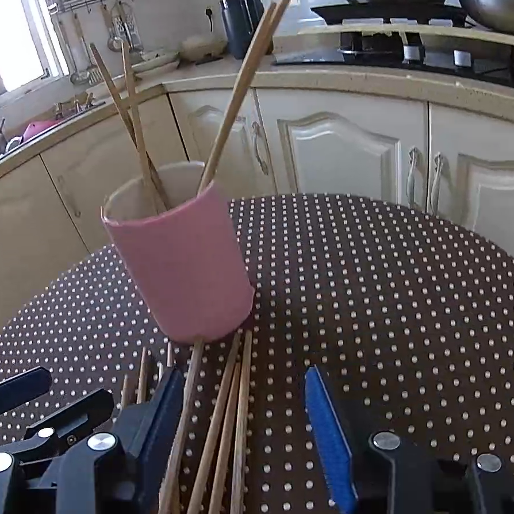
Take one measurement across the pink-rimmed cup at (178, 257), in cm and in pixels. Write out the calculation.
Real size ≈ 7.9 cm
Edges: (134, 282), (234, 228)
Apparent size = √((234 − 134)² + (282 − 228)²) = 114 px
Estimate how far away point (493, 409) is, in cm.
16.8
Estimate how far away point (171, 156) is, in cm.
108.3
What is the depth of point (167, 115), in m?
1.008
